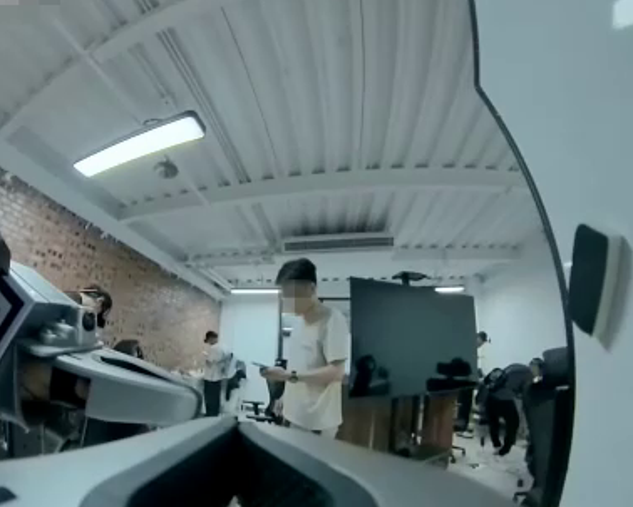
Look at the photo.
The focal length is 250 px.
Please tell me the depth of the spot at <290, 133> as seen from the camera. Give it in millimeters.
Somewhere near 2070 millimeters.
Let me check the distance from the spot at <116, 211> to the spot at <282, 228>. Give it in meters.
They're about 2.26 meters apart.
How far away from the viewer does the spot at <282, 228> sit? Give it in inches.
The depth is 141 inches.
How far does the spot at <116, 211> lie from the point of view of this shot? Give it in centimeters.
The camera is 250 centimeters from the spot at <116, 211>.
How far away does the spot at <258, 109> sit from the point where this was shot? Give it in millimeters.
It's roughly 1816 millimeters from the lens.
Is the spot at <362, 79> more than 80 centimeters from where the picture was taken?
yes
